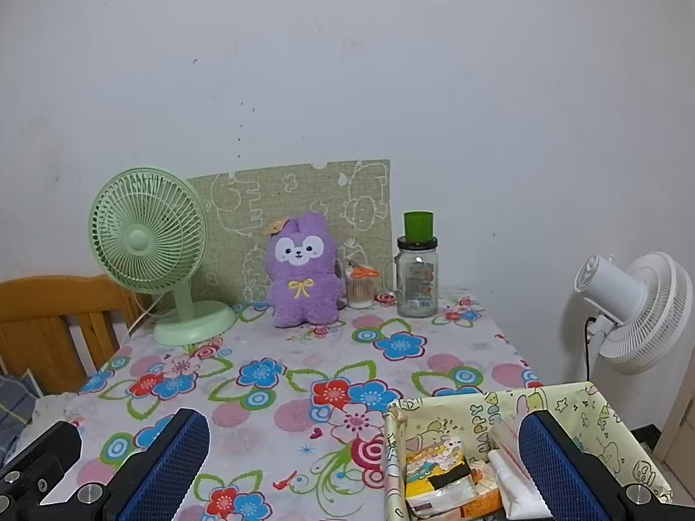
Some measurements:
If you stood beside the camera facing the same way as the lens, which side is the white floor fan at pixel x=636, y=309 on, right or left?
right
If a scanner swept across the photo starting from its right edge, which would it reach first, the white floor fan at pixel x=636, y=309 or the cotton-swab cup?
the white floor fan
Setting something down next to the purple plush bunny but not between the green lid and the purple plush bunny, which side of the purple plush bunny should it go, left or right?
left
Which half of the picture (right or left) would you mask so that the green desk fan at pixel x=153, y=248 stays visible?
right
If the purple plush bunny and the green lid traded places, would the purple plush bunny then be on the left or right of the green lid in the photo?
right
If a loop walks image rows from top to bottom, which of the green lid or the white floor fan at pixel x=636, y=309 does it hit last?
the white floor fan
